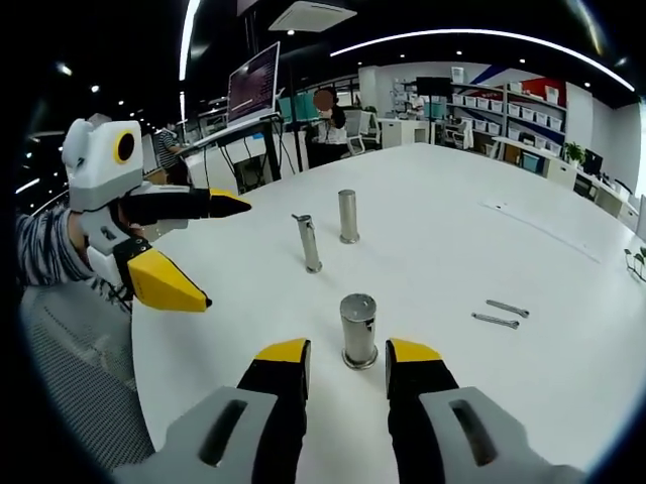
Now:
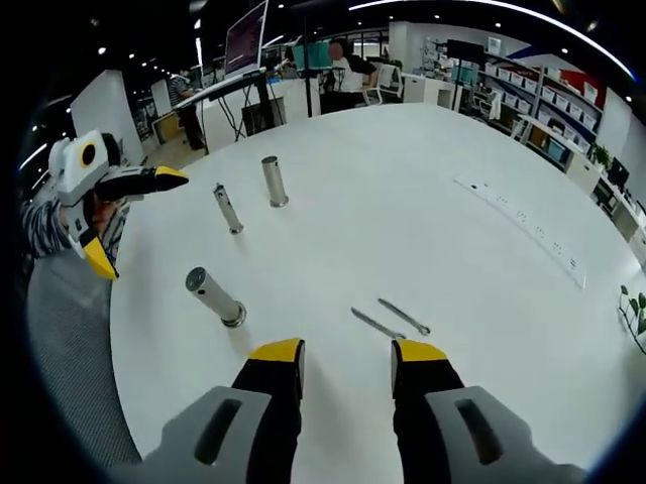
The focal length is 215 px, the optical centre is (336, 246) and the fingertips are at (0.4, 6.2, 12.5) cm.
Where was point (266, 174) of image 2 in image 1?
[342, 208]
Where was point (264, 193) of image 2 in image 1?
[333, 229]
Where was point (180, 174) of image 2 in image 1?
[241, 200]
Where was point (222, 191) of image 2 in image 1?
[309, 221]
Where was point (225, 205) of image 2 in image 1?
[309, 239]
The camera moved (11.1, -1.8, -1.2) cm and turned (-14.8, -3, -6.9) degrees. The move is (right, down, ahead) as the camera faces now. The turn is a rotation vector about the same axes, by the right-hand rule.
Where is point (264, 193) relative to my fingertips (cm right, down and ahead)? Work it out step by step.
Same point in image 1: (333, 229)
Lens distortion: small
Corrected for the turn = (333, 229) rotated by (14.8, 3, 6.9) degrees = (350, 171)
Parallax in x = 350 - 264 = 86 px
Pixels from centre = 350 - 336 = 14 px
Depth = (focal length * move right - pixels from centre * move ahead) / parallax = (215 * 11.1 - 14 * (-1.2)) / 86 = (2386.5 - (-16.8)) / 86 = 2403.3 / 86 = 27.9 cm
Right of the camera: about -9.9 cm
Down from the camera: about -7.5 cm
From the fingertips = (right, down, depth) - fingertips = (-9.9, -7.5, 27.9) - (0.4, 6.2, 12.5) = (-10.3, -13.7, 15.4) cm
Between the fingers? no
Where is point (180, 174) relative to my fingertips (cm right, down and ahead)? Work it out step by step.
Same point in image 1: (241, 200)
Lens distortion: too large to triangulate
Estimated depth: about 19.5 cm
Right of the camera: about -18.7 cm
Down from the camera: about -8.6 cm
From the fingertips = (right, down, depth) - fingertips = (-18.7, -8.6, 19.5) - (0.4, 6.2, 12.5) = (-19.1, -14.8, 7.0) cm
Between the fingers? no
